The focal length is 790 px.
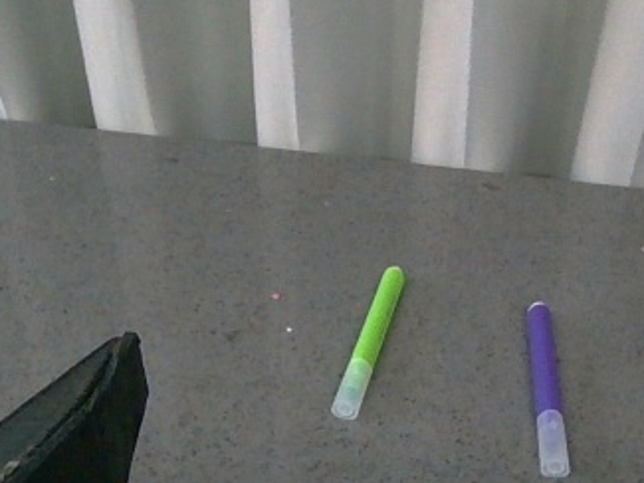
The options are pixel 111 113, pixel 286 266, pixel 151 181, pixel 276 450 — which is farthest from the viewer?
pixel 111 113

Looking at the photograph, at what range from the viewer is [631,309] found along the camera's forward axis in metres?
0.54

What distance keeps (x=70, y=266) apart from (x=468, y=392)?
0.974ft

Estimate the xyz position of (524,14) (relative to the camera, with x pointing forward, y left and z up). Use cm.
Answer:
(61.3, -16.2, 18.1)

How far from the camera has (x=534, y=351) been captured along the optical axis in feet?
1.62

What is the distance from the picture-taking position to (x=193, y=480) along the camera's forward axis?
0.43m

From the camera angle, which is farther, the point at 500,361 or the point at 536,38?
the point at 536,38

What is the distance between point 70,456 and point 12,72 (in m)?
0.74

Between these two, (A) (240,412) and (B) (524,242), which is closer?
(A) (240,412)

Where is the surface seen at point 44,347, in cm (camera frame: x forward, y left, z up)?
(51.1, 17.2, -6.6)

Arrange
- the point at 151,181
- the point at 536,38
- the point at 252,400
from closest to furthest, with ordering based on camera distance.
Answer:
the point at 252,400, the point at 536,38, the point at 151,181

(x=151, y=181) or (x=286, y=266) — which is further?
(x=151, y=181)

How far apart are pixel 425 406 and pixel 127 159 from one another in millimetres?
378

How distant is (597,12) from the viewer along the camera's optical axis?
61.4cm

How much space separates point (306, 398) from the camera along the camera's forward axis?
472 mm

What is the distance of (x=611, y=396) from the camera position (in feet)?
1.54

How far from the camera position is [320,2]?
63.9 centimetres

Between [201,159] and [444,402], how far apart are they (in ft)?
1.14

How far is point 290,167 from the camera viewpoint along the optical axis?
2.290 feet

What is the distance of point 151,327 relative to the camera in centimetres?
52.5

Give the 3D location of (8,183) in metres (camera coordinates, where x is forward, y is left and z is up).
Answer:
(0.676, 0.259, 0.049)

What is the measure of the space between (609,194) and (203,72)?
1.255 ft

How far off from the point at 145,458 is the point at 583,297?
0.31 metres
